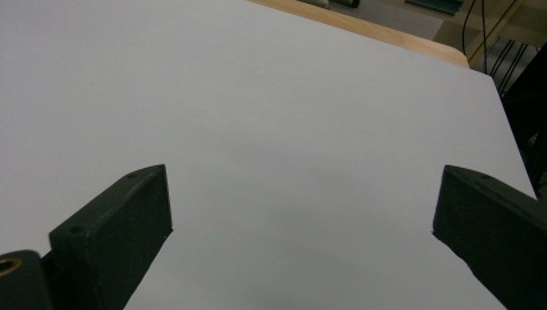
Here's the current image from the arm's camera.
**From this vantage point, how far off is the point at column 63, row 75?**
0.226 metres

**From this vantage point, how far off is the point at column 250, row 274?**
0.150 metres

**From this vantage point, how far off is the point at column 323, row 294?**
0.149 metres

